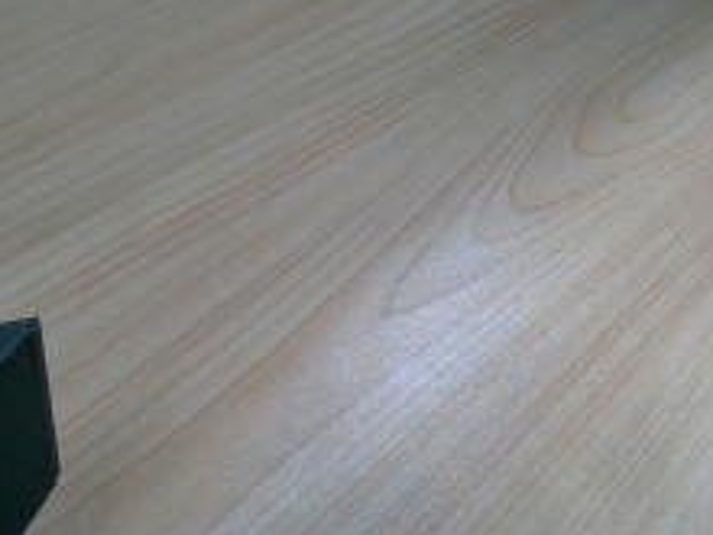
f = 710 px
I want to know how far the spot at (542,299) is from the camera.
~12.3cm
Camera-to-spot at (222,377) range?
~10.9cm
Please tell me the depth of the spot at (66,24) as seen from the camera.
~18.9cm
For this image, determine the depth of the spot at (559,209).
~13.9cm
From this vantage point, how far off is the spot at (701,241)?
~13.4cm
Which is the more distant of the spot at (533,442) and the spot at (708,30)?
the spot at (708,30)
